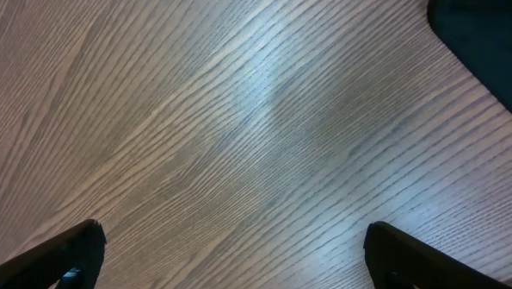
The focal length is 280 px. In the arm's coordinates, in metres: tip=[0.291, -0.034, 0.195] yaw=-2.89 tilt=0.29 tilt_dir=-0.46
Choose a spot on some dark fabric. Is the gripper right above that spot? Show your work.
Dark fabric: pixel (471, 2)
Going straight down, the gripper lands at: (279, 121)
Gap right in the picture: about 0.144 m
Gap up in the picture: about 0.106 m
Picture right, in the arm's axes = (cos(yaw), sin(yaw)) = (cos(-2.89), sin(-2.89)) = (-0.969, -0.249)
Picture up, in the arm's axes = (-sin(yaw), cos(yaw)) = (0.249, -0.969)
Move = gap right * picture right + gap up * picture up = 0.144 * (-0.969, -0.249) + 0.106 * (0.249, -0.969) = (-0.113, -0.139) m
Target = tip + move = (0.291, -0.034) + (-0.113, -0.139) = (0.178, -0.173) m
Length of the move = sqrt((-0.113)^2 + (-0.139)^2) = 0.179 m
Lined up (within 0.02 m)? 0.179 >= 0.02, so no
